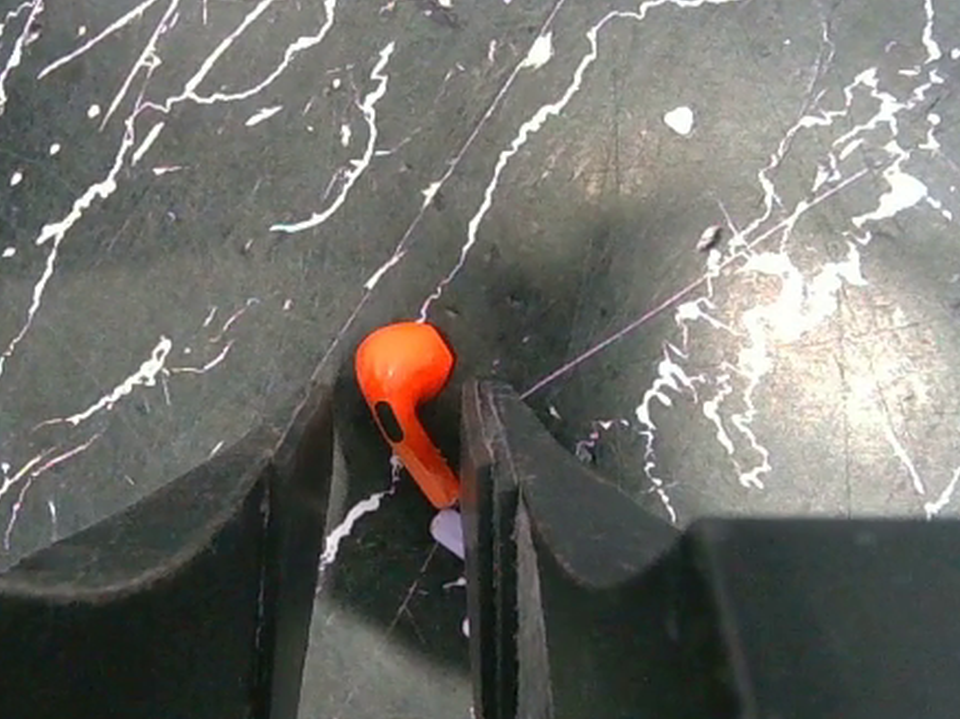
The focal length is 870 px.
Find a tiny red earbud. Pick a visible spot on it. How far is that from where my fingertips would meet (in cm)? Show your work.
Where the fingertips would meet: at (395, 397), depth ≈ 14.9 cm
Tiny red earbud: at (404, 362), depth ≈ 14.8 cm
Ahead = object depth - fingertip depth = 14.8 - 14.9 = -0.1 cm
Right of the fingertips ≈ 0.2 cm
Down from the fingertips ≈ -0.6 cm
Straight-line distance = √(ahead² + right² + down²) = √((-0.1)² + 0.2² + (-0.6)²) = 0.6 cm
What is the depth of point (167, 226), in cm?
16.5
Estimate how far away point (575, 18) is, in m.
0.148
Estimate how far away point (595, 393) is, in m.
0.150
